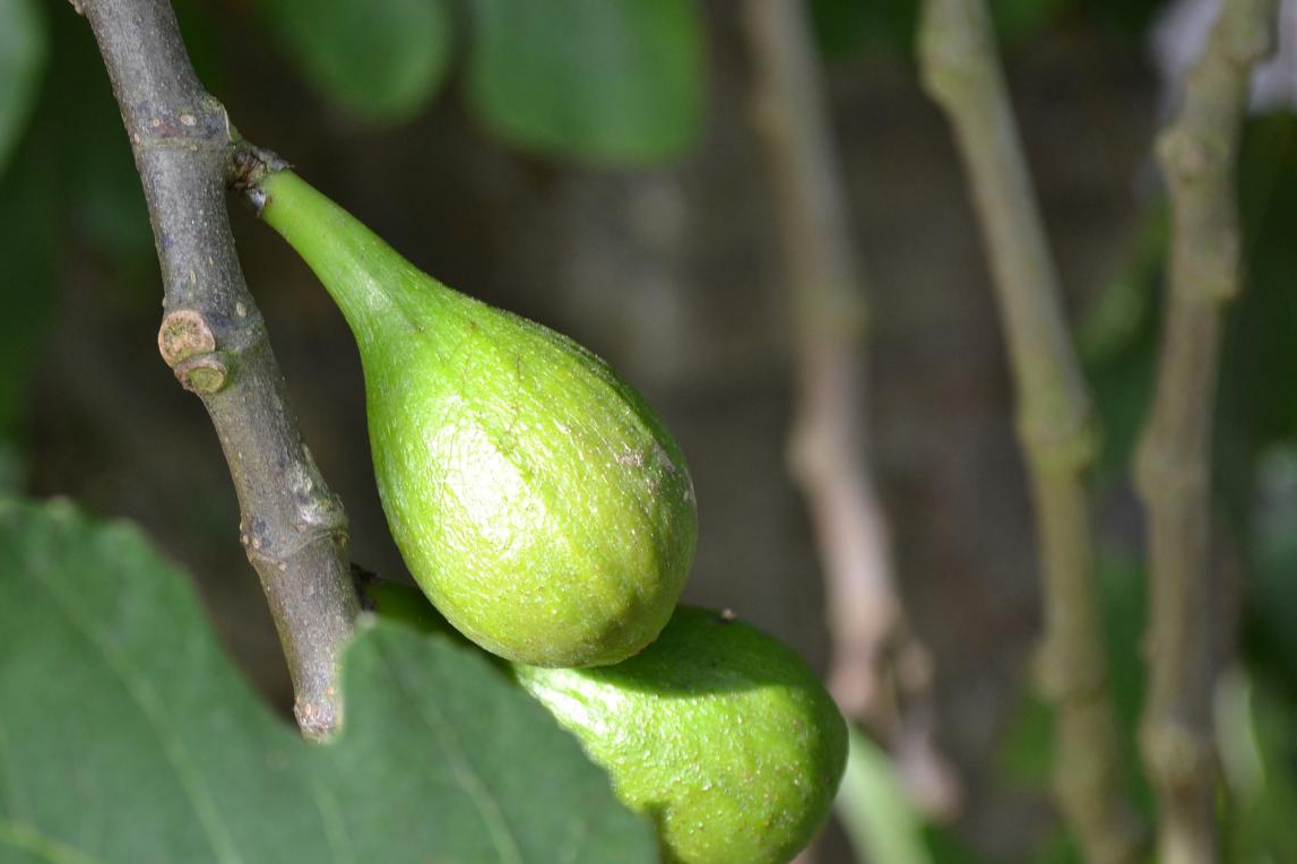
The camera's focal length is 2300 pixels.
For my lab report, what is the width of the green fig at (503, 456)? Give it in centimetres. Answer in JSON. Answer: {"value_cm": 3.0}
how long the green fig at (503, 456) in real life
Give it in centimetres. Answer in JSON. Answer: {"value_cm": 6.7}
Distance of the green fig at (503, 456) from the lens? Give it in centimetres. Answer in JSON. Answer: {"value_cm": 25.5}
